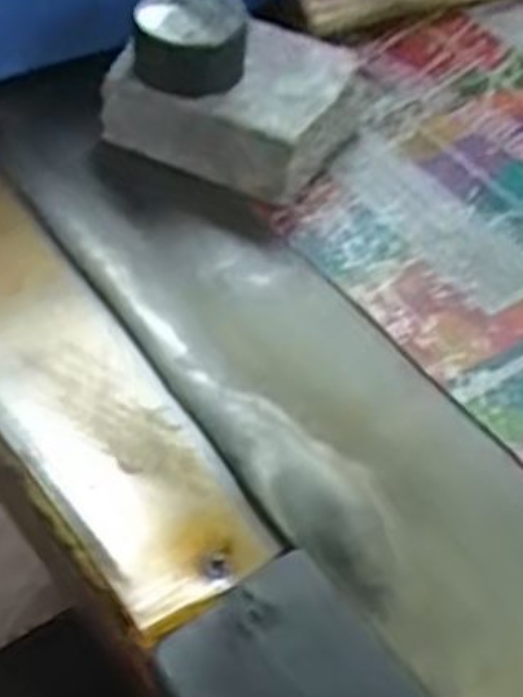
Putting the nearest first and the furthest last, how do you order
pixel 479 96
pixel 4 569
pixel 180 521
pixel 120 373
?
1. pixel 180 521
2. pixel 120 373
3. pixel 479 96
4. pixel 4 569

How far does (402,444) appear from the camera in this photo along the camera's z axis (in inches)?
11.17

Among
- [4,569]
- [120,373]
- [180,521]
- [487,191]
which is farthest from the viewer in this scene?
[4,569]

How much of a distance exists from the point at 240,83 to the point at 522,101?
122mm

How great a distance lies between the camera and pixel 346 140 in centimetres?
36.9

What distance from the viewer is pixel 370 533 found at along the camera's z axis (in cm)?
26.4

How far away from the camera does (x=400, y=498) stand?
0.893ft

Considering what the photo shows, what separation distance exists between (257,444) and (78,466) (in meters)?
0.049

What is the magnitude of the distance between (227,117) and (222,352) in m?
0.083

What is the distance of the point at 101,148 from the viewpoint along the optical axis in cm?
35.9

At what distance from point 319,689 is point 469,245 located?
167 mm

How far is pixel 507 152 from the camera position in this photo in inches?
14.65

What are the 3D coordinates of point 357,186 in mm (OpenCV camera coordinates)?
(34, -57, 357)

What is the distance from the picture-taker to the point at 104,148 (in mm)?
358

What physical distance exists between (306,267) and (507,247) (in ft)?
0.226

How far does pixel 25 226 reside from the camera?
328mm

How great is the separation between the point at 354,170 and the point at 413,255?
47 millimetres

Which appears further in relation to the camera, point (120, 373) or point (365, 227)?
point (365, 227)

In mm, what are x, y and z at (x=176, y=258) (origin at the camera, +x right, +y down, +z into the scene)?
(-27, -29, 321)

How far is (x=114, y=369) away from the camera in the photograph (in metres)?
0.290

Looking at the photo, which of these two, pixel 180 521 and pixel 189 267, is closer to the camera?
pixel 180 521

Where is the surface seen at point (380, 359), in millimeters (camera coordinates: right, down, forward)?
(36, 3, 304)

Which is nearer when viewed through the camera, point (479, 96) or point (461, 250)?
point (461, 250)
